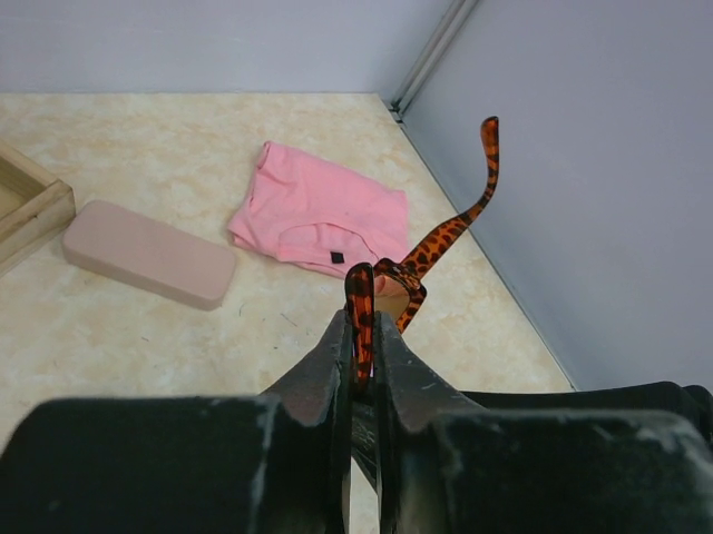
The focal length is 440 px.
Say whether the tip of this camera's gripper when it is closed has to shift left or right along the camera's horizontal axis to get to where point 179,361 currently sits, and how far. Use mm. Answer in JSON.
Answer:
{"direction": "left", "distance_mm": 184}

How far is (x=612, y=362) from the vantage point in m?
0.672

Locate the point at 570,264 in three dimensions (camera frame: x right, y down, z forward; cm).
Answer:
(33.1, -0.6, 68.8)

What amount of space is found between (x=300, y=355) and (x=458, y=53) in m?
0.594

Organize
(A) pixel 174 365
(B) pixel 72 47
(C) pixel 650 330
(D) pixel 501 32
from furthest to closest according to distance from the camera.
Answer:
(D) pixel 501 32, (C) pixel 650 330, (B) pixel 72 47, (A) pixel 174 365

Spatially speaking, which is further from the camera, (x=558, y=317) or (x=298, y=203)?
(x=558, y=317)

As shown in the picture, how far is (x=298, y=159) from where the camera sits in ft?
1.997

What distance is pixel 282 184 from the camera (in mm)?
584

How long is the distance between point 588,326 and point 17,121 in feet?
2.688

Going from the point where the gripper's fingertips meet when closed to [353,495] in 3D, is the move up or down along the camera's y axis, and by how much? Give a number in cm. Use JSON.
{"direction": "down", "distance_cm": 21.4}

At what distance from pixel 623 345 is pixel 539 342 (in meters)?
0.120

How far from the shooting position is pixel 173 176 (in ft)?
1.772

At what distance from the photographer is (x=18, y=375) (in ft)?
1.214

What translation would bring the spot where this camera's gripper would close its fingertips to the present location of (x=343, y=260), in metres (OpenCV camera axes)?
(-0.025, -0.028, 0.415)

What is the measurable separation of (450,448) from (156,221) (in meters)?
0.496

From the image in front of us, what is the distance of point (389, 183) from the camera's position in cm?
71.4

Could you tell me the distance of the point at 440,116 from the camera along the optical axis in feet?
2.693

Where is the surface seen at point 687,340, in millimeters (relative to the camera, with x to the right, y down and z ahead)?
(441, 99, 582)

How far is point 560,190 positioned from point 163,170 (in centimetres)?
57.3

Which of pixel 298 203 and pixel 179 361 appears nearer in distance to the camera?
pixel 179 361

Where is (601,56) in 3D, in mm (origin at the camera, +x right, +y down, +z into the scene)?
(326, -289, 587)

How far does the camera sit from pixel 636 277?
616 mm

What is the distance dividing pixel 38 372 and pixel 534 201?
2.256 feet

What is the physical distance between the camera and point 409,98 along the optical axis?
85.4 cm

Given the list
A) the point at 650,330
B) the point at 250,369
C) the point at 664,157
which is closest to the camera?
the point at 250,369

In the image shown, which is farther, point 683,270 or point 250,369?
point 683,270

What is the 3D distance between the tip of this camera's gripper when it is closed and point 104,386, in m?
0.352
